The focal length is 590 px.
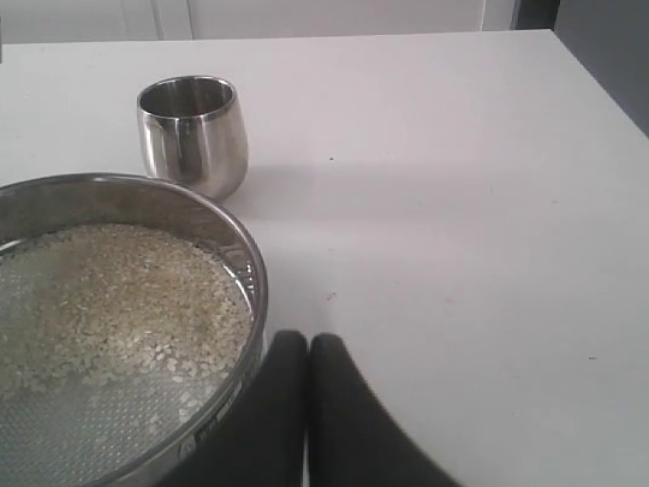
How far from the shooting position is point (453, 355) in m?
0.323

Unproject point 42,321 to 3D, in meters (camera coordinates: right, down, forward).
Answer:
(-0.136, 0.038, 0.286)

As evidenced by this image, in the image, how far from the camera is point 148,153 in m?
0.407

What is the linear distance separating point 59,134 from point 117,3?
0.686 metres

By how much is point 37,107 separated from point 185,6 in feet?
1.993

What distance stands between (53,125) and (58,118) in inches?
0.54

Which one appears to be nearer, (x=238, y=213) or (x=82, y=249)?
(x=82, y=249)

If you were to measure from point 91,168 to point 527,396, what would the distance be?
0.367 meters

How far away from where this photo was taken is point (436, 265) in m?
0.379

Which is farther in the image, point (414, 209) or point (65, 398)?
point (414, 209)

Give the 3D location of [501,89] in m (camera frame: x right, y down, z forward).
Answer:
(0.171, -0.149, 0.575)

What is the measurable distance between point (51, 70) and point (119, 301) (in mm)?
457

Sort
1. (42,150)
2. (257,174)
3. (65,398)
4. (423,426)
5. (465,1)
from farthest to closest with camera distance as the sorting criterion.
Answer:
(465,1) > (42,150) > (257,174) > (423,426) > (65,398)

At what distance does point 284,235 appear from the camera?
0.406 m

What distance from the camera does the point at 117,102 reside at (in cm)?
57.5

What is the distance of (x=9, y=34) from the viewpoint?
113.5 centimetres

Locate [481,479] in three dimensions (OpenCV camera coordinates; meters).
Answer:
(0.069, 0.104, 0.270)

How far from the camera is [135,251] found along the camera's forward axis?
0.306 metres

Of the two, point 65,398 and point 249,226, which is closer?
point 65,398

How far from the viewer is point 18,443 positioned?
24.7cm

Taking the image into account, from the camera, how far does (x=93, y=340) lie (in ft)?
0.928

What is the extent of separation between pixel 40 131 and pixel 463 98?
0.393 m

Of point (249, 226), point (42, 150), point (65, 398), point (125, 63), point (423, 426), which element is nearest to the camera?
point (65, 398)
